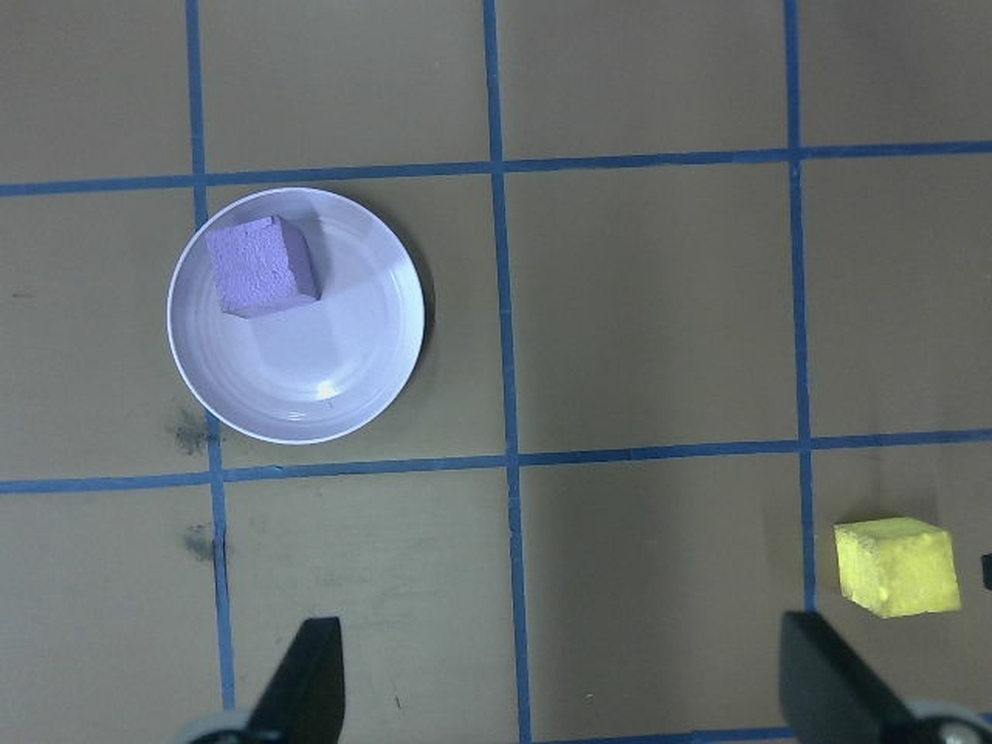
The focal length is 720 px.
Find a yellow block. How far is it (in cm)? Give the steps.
Location: (896, 561)
Edge pixels: (891, 518), (903, 615)
Size in pixels = sqrt((903 - 891)^2 + (615 - 518)^2) = 98 px
Actual size: about 7.7 cm
Distance = focal length * actual size / size in pixels = 720 * 7.7 / 98 = 56.6 cm
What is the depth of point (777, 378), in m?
0.58
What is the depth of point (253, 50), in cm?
57.4
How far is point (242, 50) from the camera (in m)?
0.57
